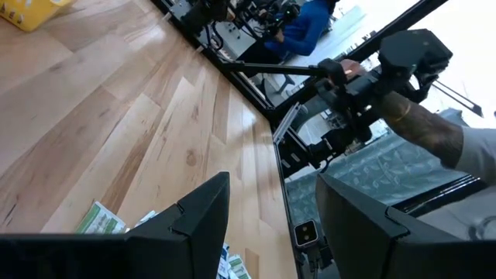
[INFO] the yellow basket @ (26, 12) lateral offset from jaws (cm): left: 23.9
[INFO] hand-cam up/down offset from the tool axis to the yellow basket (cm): up: 9.3
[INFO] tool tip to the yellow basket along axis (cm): 18.7
